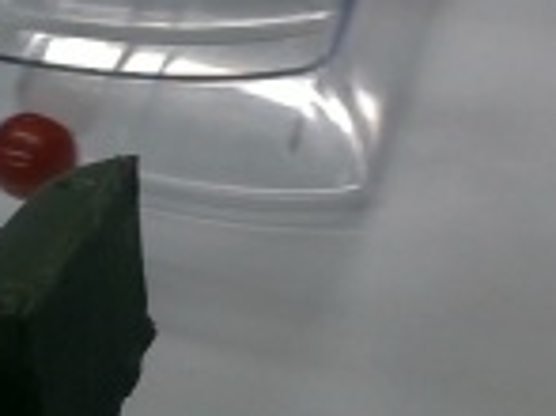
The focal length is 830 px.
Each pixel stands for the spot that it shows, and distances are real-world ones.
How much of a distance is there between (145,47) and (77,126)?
0.028 m

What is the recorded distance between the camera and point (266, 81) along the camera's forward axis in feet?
0.661

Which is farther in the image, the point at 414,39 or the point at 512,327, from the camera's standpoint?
the point at 414,39

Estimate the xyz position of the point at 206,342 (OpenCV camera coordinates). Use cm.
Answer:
(-1.4, 2.7, 17.0)

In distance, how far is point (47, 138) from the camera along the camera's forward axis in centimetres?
16.2

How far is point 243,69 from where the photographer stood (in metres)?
0.205

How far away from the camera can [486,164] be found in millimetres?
179

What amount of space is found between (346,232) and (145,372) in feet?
0.165

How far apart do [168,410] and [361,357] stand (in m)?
0.039

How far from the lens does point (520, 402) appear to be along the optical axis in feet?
0.499

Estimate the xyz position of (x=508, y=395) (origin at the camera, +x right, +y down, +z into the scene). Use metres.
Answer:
(0.043, 0.035, 0.153)

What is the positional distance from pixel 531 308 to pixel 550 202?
0.025 meters

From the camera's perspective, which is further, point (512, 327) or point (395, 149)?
point (395, 149)

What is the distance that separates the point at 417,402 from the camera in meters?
0.156

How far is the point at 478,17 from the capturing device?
201mm

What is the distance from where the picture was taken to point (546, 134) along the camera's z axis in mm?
180

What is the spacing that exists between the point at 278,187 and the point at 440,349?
5.2 cm

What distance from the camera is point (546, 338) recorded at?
6.18 inches

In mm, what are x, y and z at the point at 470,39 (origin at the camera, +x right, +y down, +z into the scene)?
(47, -41, 197)

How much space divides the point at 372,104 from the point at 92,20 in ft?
0.274
